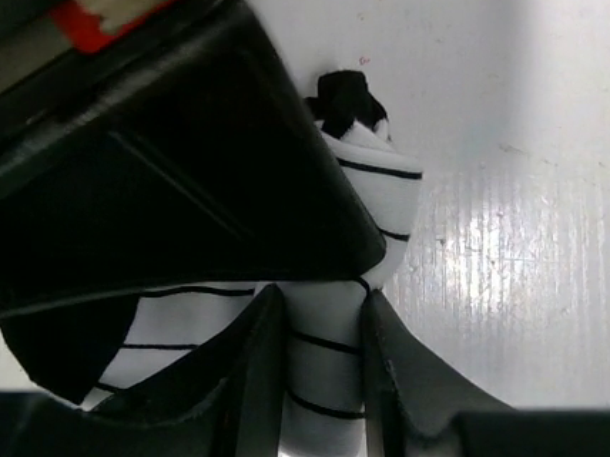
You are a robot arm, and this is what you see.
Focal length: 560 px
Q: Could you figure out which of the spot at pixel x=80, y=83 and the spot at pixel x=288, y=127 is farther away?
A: The spot at pixel x=288, y=127 is farther.
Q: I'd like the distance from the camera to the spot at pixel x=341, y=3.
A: Somewhere near 153 millimeters.
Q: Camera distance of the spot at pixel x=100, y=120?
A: That's 76 millimeters.
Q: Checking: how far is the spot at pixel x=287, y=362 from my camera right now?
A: That's 139 millimeters.
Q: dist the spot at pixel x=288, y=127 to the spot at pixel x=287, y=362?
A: About 66 millimeters, straight-line.
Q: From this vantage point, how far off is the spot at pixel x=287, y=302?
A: 138 millimeters.
